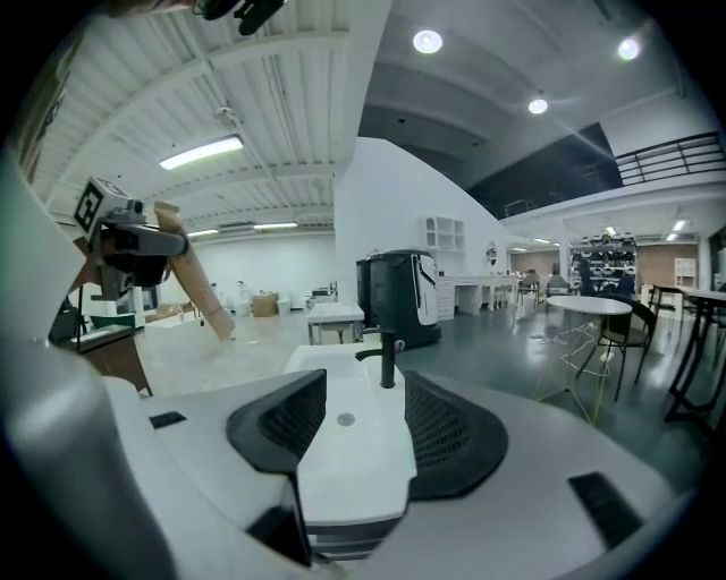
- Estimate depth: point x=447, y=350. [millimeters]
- approximately 1723 mm
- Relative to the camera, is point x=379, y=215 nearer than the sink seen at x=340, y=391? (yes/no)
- no
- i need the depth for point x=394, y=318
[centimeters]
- approximately 175.5 cm
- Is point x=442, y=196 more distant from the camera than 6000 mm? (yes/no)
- no
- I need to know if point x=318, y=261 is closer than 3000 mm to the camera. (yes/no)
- no
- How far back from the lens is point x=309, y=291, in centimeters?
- approximately 564.3 cm
